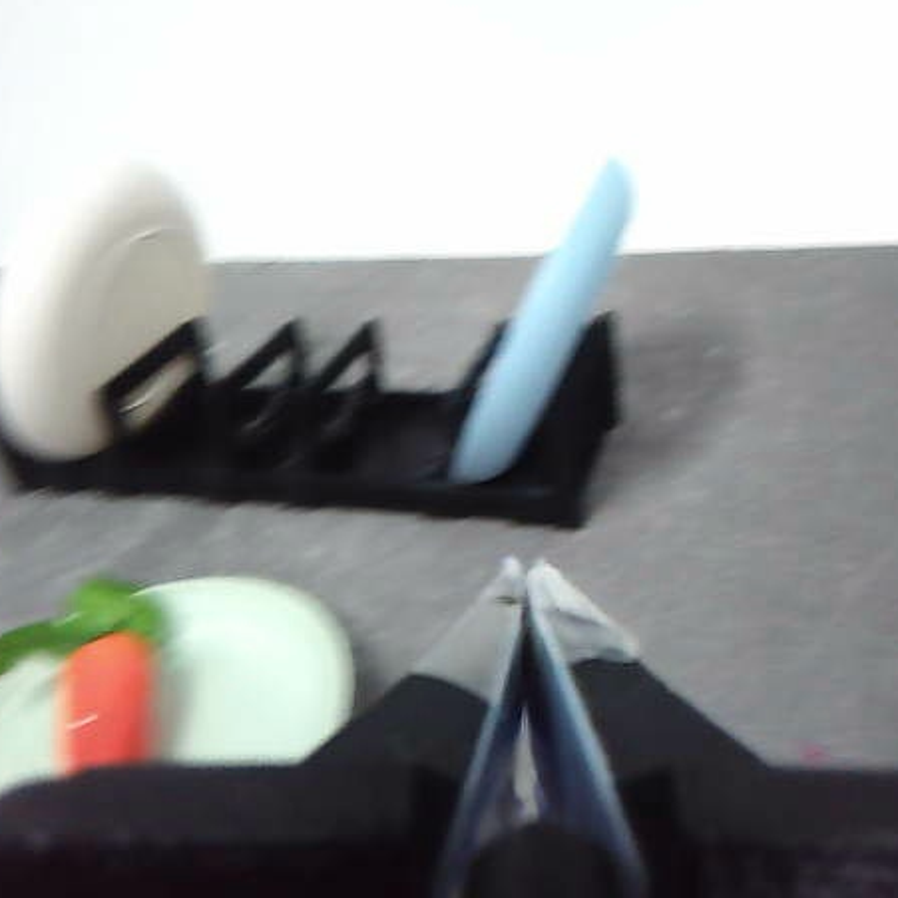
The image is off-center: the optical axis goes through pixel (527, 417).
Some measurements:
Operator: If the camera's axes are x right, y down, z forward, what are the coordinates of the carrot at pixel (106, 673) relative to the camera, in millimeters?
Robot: (-185, 113, 397)
